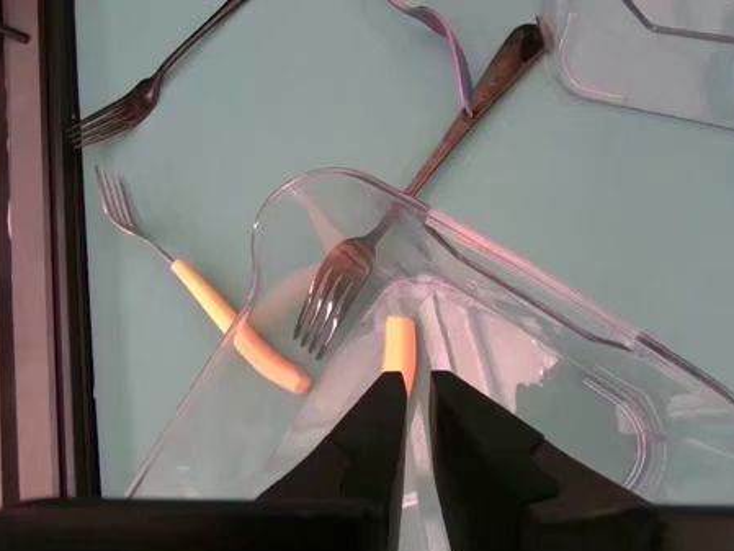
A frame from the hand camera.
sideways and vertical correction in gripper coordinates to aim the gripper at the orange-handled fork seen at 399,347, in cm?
right by 0.6 centimetres, down by 5.1 centimetres

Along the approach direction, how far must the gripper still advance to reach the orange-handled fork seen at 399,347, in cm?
13.1 centimetres

